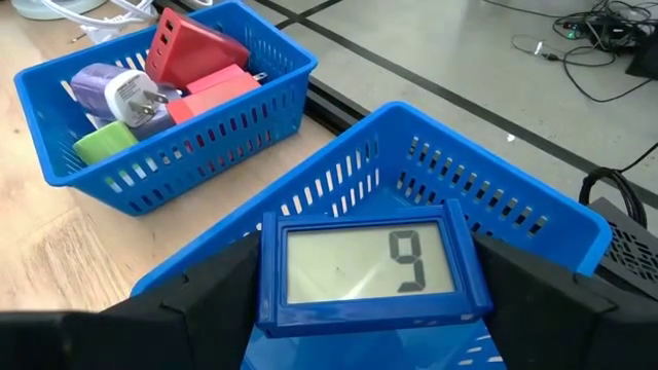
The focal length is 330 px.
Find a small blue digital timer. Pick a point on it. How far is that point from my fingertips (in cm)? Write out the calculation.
Where the fingertips would meet: at (362, 241), depth ≈ 10.9 cm
Small blue digital timer: at (373, 272), depth ≈ 9.3 cm
Forward = object depth - fingertip depth = 9.3 - 10.9 = -1.6 cm
Right of the fingertips ≈ 0.2 cm
Down from the fingertips ≈ 0.6 cm
Distance = √(forward² + right² + down²) = √((-1.6)² + 0.2² + 0.6²) = 1.7 cm
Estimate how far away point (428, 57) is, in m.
1.781
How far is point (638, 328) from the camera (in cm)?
5.1
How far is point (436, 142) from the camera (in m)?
0.168
